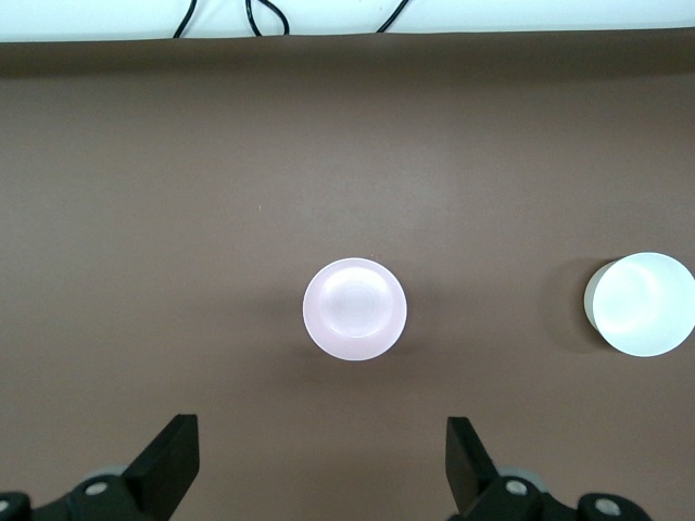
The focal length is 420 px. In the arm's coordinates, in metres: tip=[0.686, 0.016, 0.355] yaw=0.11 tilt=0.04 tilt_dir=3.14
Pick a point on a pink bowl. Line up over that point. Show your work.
Pink bowl: pixel (355, 309)
Where the gripper would land: (355, 290)
Error right in the picture ≈ 0.000 m
Error up in the picture ≈ -0.024 m
Picture right, in the arm's axes = (cos(yaw), sin(yaw)) = (cos(0.11), sin(0.11)) = (0.994, 0.110)
Picture up, in the arm's axes = (-sin(yaw), cos(yaw)) = (-0.110, 0.994)
Move = error right × picture right + error up × picture up = 0.000 × (0.994, 0.110) + (-0.024) × (-0.110, 0.994) = (0.003, -0.024) m
Goal = tip + move = (0.686, 0.016) + (0.003, -0.024) = (0.689, -0.008) m
Length of the move = √(0.003² + (-0.024)²) = 0.024 m
Lined up to begin with (within 0.02 m)? 0.024 ≥ 0.02, so no
